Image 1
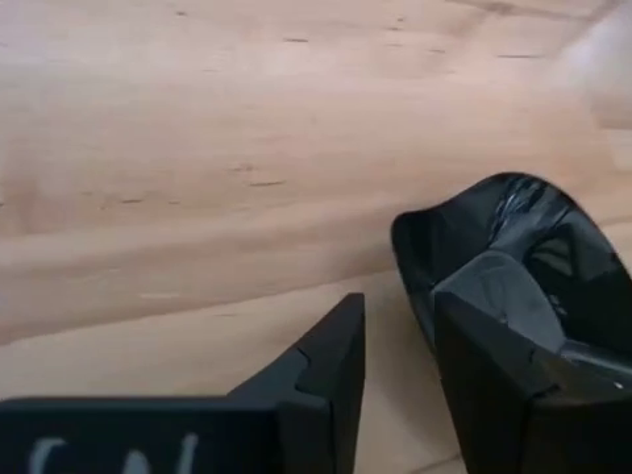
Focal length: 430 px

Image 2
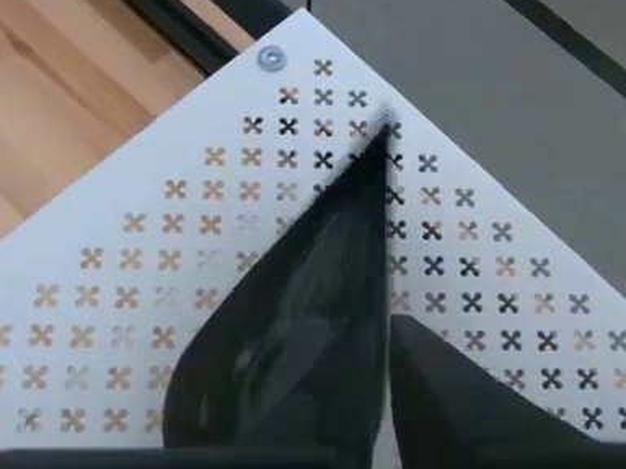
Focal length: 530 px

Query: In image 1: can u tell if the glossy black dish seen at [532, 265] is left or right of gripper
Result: Right
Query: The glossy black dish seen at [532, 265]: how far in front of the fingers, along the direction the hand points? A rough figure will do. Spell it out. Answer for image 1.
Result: Four centimetres
